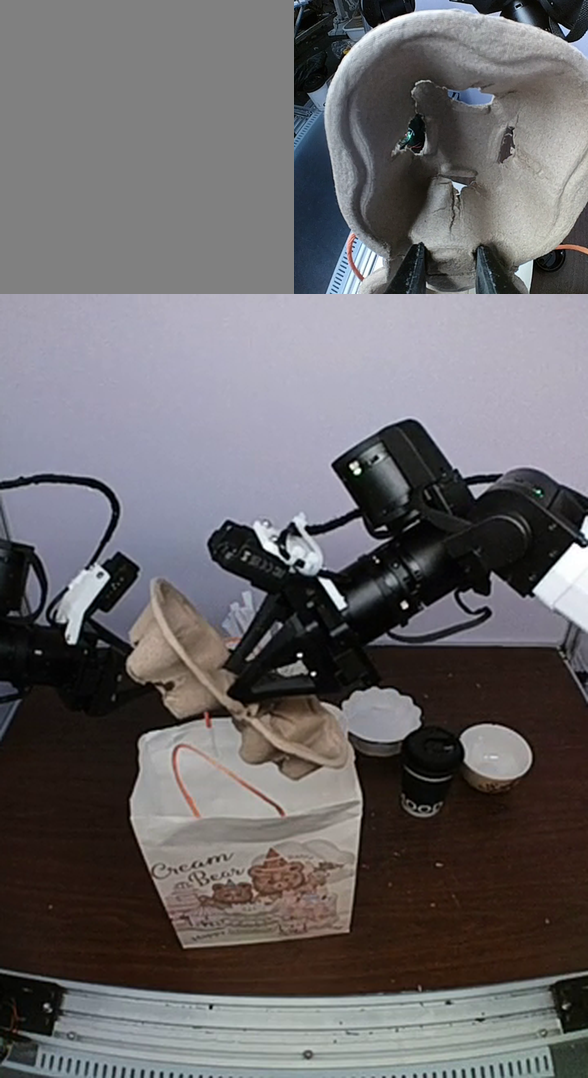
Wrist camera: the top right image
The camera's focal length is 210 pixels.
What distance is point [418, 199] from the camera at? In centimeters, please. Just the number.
10.7
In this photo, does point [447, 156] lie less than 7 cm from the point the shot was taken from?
No.
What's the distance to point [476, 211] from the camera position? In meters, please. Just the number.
0.103
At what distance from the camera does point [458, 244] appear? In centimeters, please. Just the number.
9.0
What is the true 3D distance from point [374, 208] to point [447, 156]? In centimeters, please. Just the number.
5.0
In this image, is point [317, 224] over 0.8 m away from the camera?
No.
